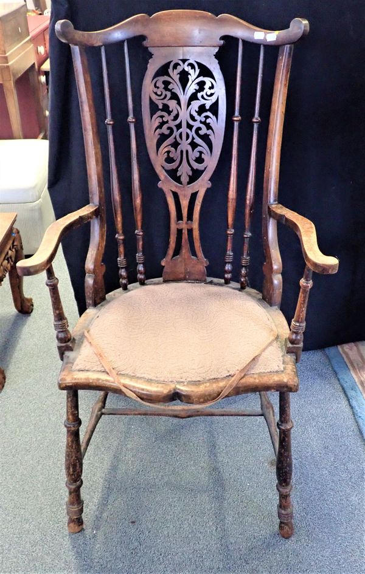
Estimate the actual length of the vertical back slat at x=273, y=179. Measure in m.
It's 0.57 metres long.
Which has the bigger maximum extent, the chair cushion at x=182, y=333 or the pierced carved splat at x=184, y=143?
Probably the pierced carved splat.
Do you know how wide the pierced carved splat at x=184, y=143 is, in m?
Best guess: 0.17 metres.
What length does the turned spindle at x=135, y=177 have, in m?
It's about 0.57 metres long.
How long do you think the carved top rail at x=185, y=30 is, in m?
Around 0.54 metres long.
